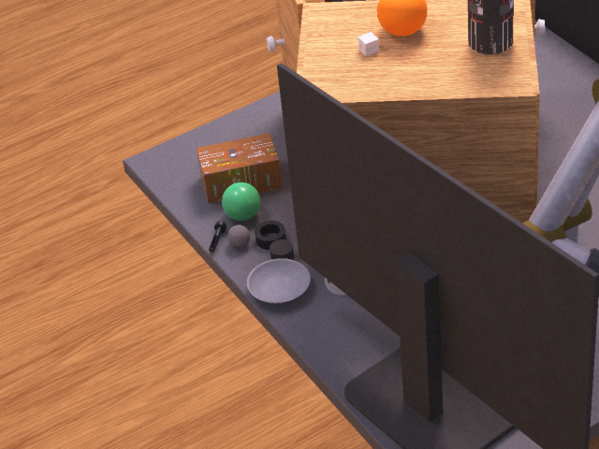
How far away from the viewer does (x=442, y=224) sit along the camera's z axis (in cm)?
187.2

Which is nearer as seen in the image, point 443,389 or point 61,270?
point 443,389

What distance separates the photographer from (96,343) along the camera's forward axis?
3610 mm

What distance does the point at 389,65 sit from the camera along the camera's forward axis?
2215 mm

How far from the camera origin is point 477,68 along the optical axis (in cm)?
219.0

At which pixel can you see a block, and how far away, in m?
(368,44), 2.225 m

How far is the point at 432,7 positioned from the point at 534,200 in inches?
13.29

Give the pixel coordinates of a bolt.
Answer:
(217, 234)

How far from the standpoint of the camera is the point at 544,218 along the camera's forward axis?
1.97 meters

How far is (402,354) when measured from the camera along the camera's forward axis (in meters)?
2.07

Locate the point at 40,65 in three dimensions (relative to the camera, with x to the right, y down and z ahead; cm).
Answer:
(-77.2, -47.6, 450.4)

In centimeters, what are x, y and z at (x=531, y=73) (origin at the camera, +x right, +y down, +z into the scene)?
(33.3, -21.7, 217.1)

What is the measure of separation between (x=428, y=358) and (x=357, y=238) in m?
0.19

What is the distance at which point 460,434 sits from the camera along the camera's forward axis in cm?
208.4

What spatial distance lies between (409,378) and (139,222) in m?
1.94

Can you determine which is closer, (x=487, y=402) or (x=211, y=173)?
(x=487, y=402)

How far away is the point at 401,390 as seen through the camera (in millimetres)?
2154

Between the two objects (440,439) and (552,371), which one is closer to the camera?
(552,371)

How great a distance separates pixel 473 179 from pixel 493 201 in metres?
0.05
